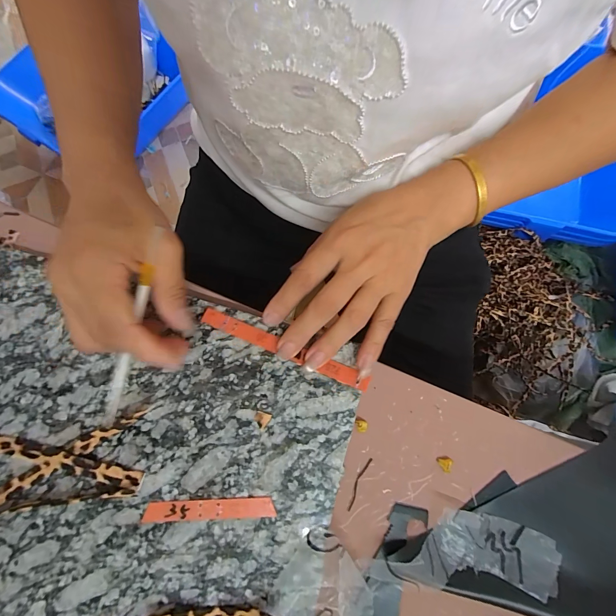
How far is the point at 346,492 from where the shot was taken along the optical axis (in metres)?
0.22

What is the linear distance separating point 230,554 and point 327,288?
0.18 metres

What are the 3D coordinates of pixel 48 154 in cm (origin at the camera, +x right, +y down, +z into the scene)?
(-94.6, -55.9, 113.4)

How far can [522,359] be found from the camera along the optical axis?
0.79 metres

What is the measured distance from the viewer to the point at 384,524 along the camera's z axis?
0.706 feet

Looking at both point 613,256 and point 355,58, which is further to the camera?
point 613,256

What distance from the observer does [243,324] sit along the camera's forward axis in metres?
0.23

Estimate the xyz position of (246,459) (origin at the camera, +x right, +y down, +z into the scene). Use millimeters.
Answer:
(-42, 104, 215)

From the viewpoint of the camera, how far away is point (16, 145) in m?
1.12

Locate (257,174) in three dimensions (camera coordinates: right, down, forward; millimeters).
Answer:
(-41, -108, 253)

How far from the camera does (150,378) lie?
0.755 feet

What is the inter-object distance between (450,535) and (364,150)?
0.25 meters

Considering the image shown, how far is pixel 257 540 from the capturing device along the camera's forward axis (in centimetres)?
20.2

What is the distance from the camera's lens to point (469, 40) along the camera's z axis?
12.7cm

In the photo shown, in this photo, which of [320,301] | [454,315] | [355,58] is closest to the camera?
[355,58]

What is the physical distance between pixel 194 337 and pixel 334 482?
0.472 ft

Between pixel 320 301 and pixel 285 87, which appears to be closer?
pixel 285 87

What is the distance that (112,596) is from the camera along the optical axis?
0.646ft

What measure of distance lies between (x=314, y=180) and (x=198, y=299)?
4.99 inches

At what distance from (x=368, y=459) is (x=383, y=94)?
8.89 inches

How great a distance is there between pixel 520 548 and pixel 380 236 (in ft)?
0.74

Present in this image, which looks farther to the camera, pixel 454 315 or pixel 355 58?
pixel 454 315

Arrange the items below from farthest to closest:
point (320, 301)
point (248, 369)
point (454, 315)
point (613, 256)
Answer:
point (613, 256), point (454, 315), point (248, 369), point (320, 301)
